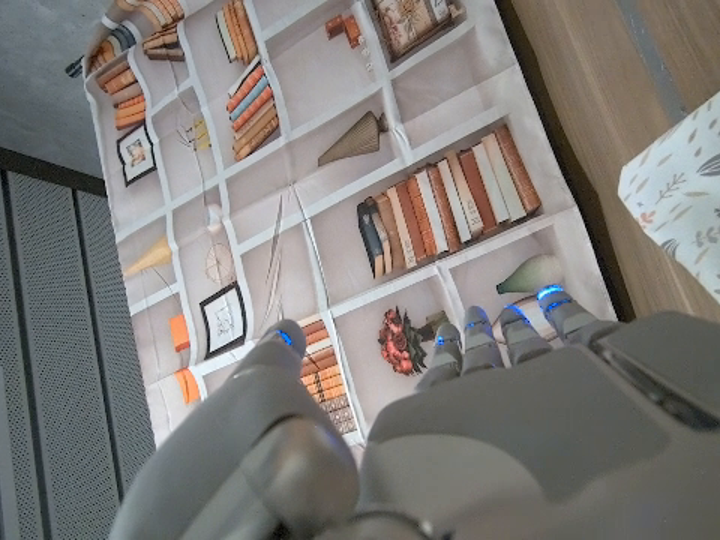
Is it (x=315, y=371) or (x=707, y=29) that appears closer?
(x=707, y=29)

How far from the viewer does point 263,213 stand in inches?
24.76

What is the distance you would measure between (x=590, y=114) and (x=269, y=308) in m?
0.53

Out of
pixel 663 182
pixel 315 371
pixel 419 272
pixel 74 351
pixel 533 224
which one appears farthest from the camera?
pixel 74 351

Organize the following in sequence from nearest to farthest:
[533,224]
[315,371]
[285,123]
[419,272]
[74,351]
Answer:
[533,224] < [419,272] < [315,371] < [285,123] < [74,351]

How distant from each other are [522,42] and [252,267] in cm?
55.1

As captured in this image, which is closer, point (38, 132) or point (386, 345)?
point (386, 345)

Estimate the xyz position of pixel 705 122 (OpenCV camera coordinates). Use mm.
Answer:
(177, -70, 157)

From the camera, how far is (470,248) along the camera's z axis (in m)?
0.46

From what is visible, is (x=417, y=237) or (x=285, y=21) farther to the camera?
(x=285, y=21)

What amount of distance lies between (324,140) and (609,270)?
0.49 m

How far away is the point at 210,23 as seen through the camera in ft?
2.36

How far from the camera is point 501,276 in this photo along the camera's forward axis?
45.1 cm

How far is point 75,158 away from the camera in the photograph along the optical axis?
1.43 meters

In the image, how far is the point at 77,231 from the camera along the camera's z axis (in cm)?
140.7

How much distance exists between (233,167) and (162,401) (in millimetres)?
439

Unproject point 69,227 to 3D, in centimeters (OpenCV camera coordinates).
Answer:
(-109.6, -14.5, 139.1)

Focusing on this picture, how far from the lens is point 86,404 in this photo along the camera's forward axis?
1.21m

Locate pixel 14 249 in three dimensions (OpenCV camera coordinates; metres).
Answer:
(-1.123, -0.056, 1.211)

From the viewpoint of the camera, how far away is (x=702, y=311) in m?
0.26

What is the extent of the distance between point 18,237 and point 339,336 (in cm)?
131.4

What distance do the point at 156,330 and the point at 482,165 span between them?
67.6cm

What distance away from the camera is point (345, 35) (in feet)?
2.01
